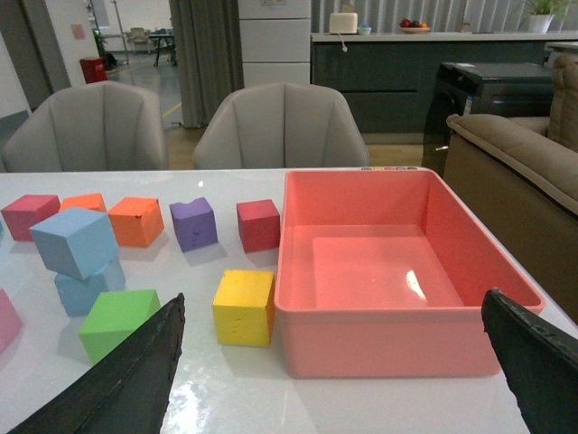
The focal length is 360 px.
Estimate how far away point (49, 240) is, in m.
0.399
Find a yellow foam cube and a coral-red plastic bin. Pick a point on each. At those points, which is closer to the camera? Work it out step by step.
Yellow foam cube: at (245, 306), depth ≈ 38.0 cm
Coral-red plastic bin: at (396, 261), depth ≈ 54.8 cm
Depths: 38.0 < 54.8
Closer to the camera: yellow foam cube
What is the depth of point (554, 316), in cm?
44.6
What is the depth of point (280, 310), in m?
0.318
